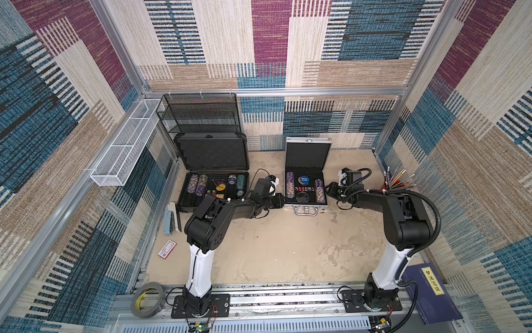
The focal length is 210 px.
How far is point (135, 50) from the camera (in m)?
0.824
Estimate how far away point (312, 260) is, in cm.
84.7
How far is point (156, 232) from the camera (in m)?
0.959
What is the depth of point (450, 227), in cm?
77.3
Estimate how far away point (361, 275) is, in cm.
81.6
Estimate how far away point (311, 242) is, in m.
0.898
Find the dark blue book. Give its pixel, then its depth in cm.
(436, 303), 74.1 cm
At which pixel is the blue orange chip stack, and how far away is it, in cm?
(191, 188), 102.2 cm
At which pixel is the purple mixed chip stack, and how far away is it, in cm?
(200, 189), 102.1 cm
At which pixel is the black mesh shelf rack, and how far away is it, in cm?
(188, 113), 105.5 cm
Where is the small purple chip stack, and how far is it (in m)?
(232, 179), 1.058 m
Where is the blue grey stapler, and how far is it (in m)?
(171, 218), 0.939 m
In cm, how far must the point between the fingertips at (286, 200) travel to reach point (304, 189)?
11.6
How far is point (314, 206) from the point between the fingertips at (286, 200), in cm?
13.5
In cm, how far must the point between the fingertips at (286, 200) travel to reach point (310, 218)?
13.8
